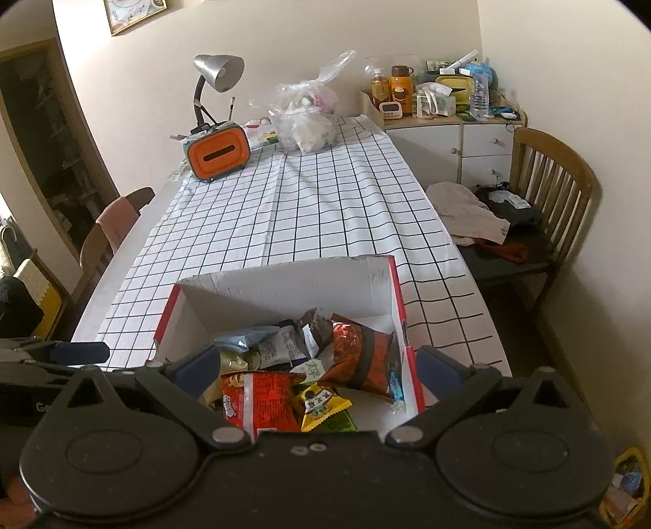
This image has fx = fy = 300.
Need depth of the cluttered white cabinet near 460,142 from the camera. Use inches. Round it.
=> ~36 inches
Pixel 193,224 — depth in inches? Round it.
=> ~27 inches
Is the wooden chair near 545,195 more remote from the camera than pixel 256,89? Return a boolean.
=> false
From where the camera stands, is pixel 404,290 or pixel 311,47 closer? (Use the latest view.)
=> pixel 404,290
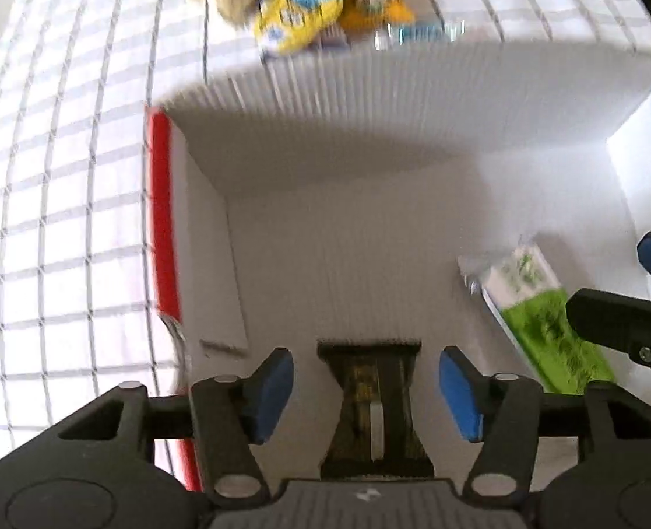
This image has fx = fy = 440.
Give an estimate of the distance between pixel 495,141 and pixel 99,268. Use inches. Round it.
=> ~11 inches
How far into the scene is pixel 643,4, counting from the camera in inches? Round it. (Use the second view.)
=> ~25 inches
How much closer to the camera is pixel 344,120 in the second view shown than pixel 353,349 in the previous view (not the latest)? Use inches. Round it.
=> 4 inches
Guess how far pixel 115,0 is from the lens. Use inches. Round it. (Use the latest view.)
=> ~13 inches
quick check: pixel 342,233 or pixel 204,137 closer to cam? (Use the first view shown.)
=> pixel 342,233
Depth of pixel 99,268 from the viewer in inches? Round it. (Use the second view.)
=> ~11 inches
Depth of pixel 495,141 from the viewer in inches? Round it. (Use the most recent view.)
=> ~10 inches
